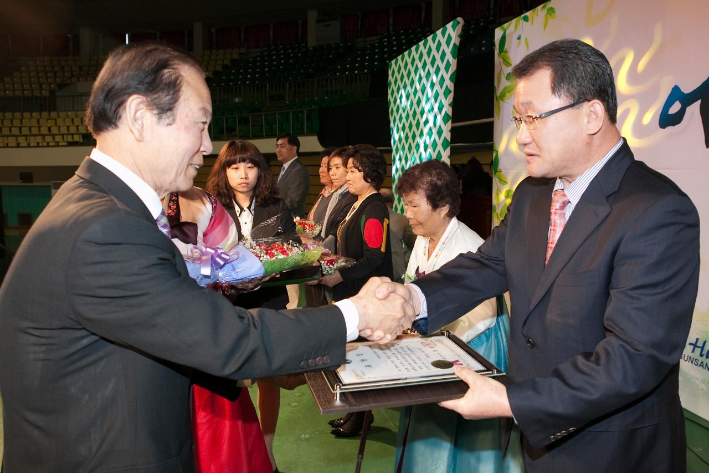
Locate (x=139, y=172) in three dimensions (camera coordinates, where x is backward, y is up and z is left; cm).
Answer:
(-123, 15, 49)

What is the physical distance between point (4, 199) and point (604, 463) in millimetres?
16845

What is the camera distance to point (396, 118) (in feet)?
17.3

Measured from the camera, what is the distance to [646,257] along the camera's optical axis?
1.27m

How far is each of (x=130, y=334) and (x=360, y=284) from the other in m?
2.61

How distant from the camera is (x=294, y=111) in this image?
530 inches

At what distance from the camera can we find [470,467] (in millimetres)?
2213

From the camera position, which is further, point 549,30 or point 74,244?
point 549,30

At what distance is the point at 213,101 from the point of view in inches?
667

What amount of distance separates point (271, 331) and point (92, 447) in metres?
0.44

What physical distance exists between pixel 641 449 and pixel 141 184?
1.41m

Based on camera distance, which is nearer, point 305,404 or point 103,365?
point 103,365

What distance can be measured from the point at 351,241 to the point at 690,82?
2165 millimetres

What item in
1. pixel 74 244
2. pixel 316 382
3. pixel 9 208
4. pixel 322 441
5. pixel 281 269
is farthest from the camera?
pixel 9 208

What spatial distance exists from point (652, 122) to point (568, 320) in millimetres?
2224

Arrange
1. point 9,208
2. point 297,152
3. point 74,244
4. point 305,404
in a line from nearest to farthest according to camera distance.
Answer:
point 74,244 < point 305,404 < point 297,152 < point 9,208

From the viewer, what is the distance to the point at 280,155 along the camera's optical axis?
6551mm

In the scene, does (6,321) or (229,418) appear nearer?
(6,321)

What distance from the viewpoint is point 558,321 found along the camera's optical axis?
4.70 ft

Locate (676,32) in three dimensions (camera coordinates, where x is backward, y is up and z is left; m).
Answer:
(-2.89, 1.10, -1.74)

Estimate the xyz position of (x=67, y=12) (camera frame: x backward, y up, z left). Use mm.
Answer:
(-18047, 7546, 9685)

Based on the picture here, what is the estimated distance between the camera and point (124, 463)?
1.14 metres

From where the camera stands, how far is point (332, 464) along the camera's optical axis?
9.82 feet
